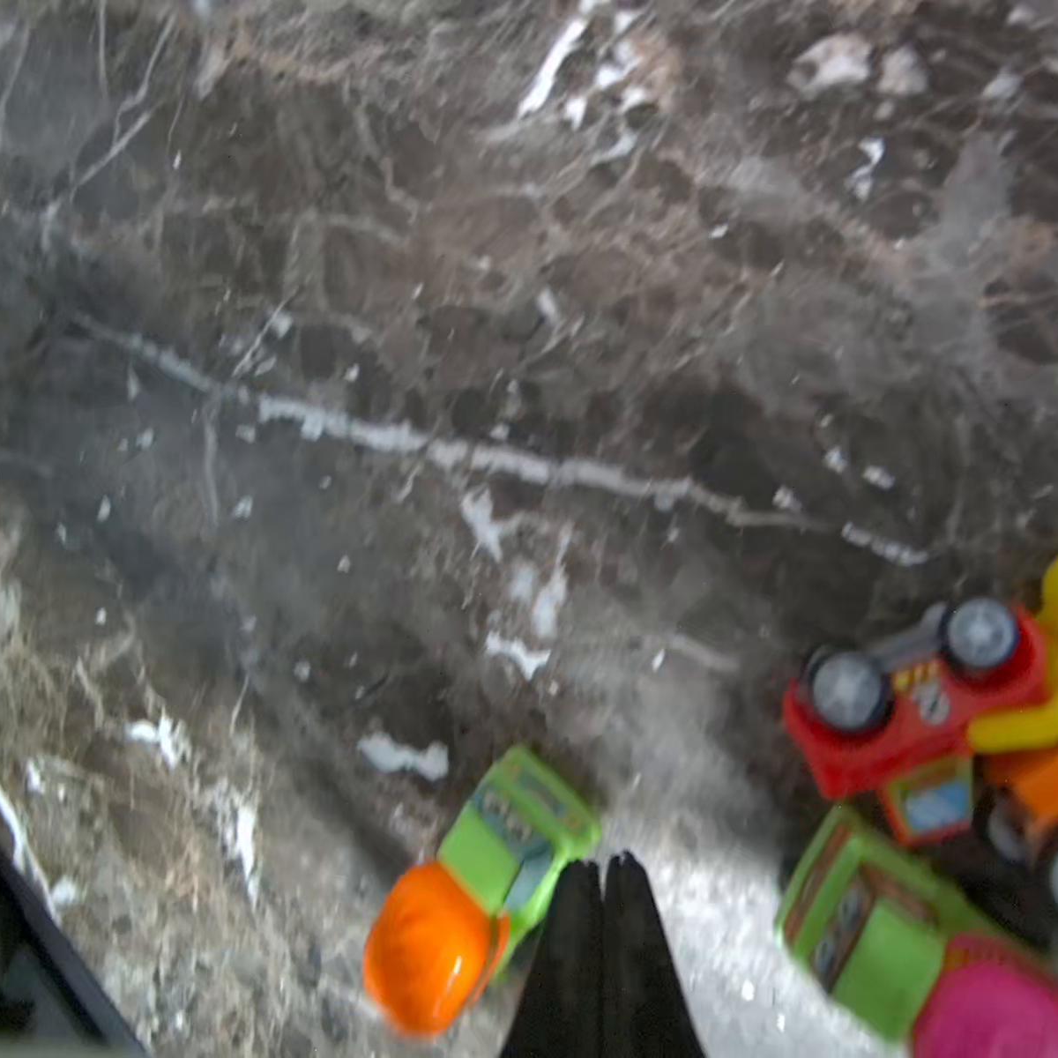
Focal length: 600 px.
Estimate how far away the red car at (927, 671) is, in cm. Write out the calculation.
Actual span ≈ 3.7 cm
Opposite edges: (855, 795), (970, 599)
Span in pixels = √((970 - 855)² + (795 - 599)²) = 227 px
Distance from the camera = focal length × actual span / span in pixels = 600 × 3.7 / 227 = 9.8 cm
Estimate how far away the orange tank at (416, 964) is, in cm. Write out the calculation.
Actual span ≈ 2.8 cm
Opposite edges: (381, 1008), (470, 897)
Span in pixels = √((470 - 381)² + (1008 - 897)²) = 142 px
Distance from the camera = focal length × actual span / span in pixels = 600 × 2.8 / 142 = 11.8 cm
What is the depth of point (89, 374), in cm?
22.5
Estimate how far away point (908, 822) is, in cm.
10.5
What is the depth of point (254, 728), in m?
0.19
